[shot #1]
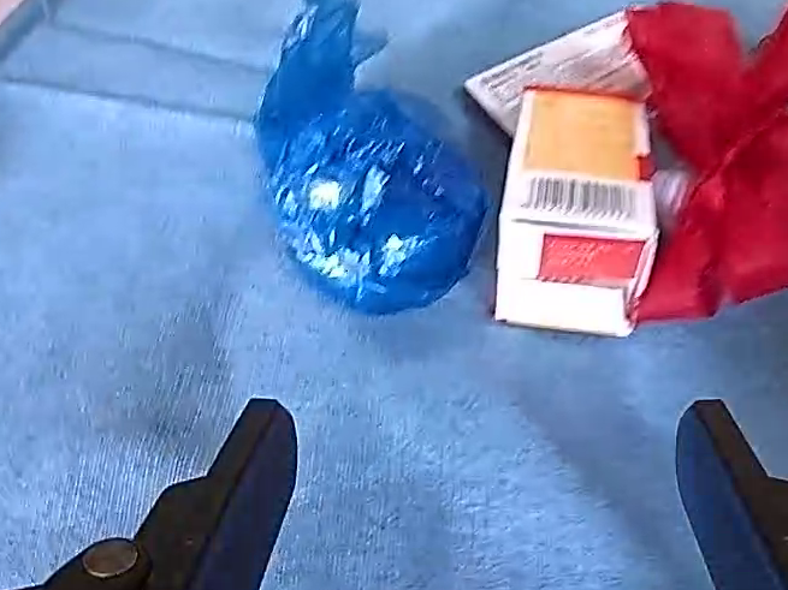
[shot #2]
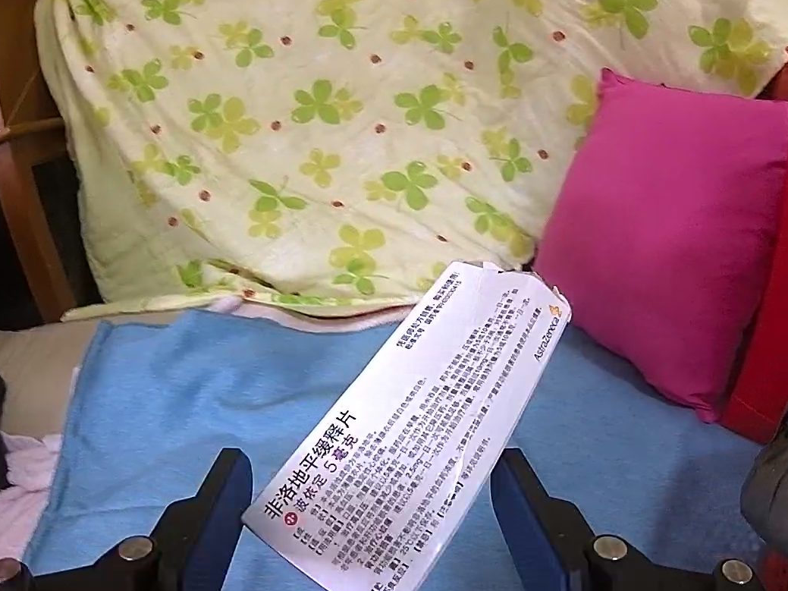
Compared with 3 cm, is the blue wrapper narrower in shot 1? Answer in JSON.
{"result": false}

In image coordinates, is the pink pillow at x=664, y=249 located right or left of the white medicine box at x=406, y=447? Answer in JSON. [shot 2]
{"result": "right"}

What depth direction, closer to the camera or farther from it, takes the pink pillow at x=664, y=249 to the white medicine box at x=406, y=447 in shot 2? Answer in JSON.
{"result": "closer"}

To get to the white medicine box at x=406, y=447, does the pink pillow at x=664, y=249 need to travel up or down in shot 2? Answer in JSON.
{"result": "down"}

